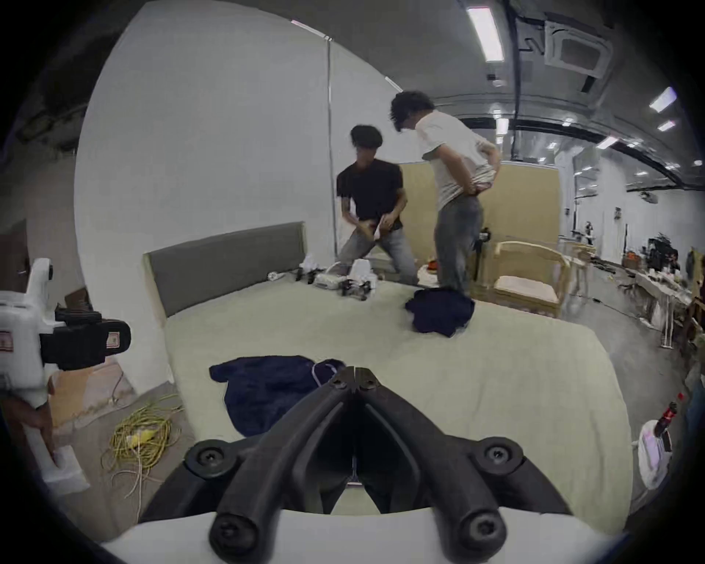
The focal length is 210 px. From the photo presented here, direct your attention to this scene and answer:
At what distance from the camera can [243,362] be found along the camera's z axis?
571 mm

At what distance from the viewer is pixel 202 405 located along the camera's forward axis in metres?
0.407

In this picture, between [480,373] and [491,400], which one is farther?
[480,373]

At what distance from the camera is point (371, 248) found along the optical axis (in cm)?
159.6

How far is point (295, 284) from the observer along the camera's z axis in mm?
1336

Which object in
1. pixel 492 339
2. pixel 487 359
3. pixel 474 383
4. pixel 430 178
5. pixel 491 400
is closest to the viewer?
pixel 491 400

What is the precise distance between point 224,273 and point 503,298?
1.817 meters

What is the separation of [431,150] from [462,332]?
2.374 feet

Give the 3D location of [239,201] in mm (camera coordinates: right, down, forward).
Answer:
(-766, -550, 1223)

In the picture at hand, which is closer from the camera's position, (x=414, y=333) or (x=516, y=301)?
(x=414, y=333)

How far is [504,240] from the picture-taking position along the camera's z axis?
5.025 ft

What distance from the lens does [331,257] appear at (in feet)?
6.644

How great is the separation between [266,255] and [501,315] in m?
1.464

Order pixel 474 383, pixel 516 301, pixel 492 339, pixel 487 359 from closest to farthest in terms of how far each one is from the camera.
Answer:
pixel 474 383 → pixel 487 359 → pixel 492 339 → pixel 516 301

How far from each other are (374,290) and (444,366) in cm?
66.9

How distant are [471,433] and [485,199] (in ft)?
6.167

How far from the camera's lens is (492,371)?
1.634 feet

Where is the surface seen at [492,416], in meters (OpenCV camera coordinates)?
(0.333, 0.320, 0.356)

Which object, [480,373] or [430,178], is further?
[430,178]

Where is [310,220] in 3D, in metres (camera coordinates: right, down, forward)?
(-0.363, -0.537, 1.744)

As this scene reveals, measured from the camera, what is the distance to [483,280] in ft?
5.401

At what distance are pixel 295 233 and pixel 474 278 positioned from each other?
1609mm

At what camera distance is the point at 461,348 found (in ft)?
2.051
